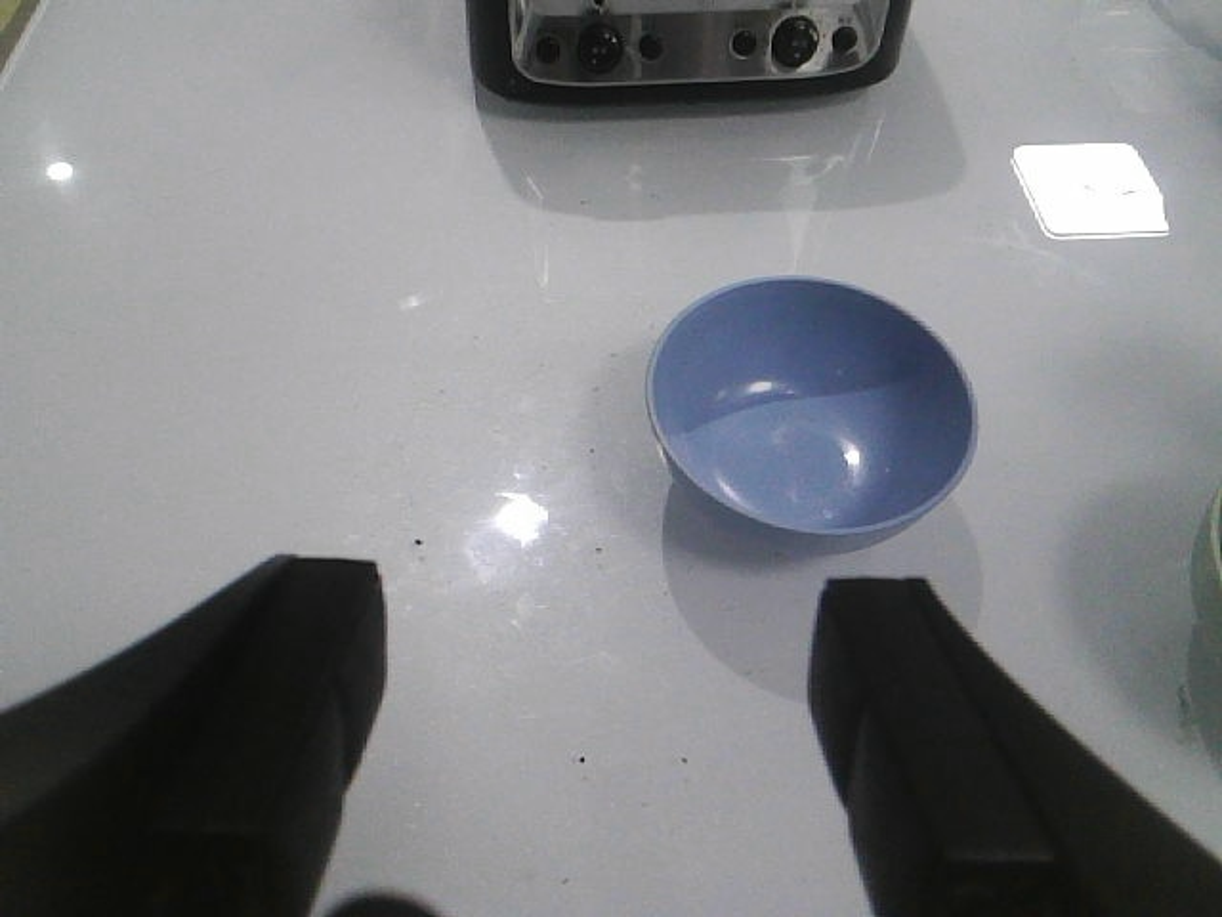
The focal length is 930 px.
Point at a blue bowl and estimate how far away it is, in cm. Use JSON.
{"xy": [808, 402], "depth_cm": 44.4}
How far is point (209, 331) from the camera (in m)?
0.480
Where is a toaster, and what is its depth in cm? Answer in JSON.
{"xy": [537, 48], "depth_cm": 55.2}
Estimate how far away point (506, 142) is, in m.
0.575
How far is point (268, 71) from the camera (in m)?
0.618
